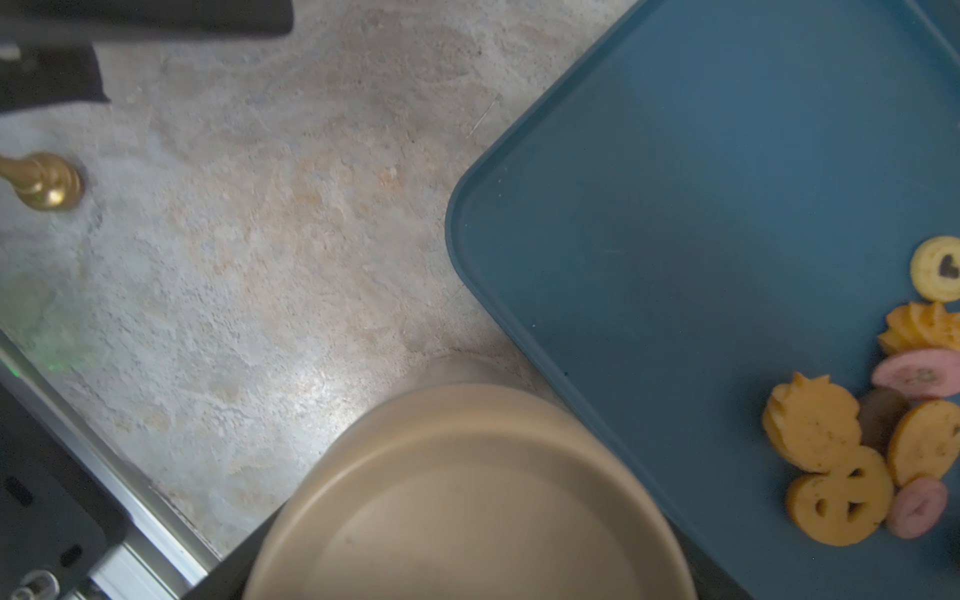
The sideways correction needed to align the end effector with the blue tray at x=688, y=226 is 11.1 cm right.
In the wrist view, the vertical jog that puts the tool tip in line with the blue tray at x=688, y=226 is 5.1 cm up.
